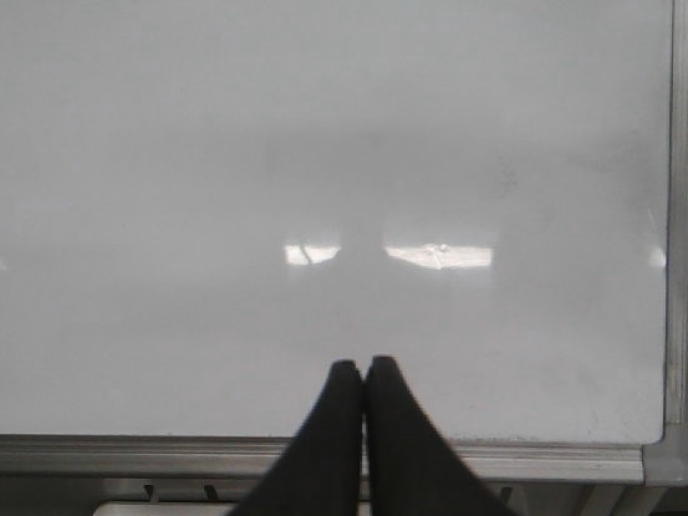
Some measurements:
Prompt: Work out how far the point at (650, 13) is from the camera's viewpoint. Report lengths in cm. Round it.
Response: 28 centimeters

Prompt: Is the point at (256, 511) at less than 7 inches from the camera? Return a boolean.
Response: True

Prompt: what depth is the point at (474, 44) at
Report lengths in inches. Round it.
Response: 11 inches

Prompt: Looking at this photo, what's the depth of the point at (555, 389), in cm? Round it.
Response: 30 centimeters

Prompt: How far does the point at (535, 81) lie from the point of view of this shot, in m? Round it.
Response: 0.28 meters

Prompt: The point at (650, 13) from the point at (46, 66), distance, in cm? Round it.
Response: 29 centimeters

